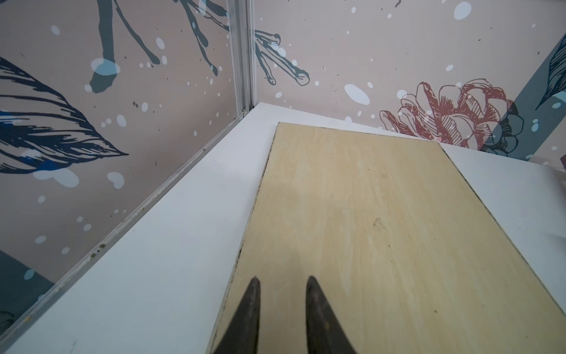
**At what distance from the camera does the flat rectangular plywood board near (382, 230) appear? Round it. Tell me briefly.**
Maybe 23 cm.

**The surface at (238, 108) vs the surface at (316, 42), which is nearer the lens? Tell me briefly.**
That's the surface at (316, 42).

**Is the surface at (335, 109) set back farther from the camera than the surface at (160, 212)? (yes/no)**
Yes.

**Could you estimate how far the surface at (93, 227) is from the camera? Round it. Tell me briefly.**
26 cm, roughly.

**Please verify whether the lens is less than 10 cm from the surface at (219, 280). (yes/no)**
No.

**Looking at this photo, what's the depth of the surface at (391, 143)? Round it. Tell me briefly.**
Roughly 36 cm.

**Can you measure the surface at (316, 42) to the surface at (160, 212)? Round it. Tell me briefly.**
Approximately 42 cm.

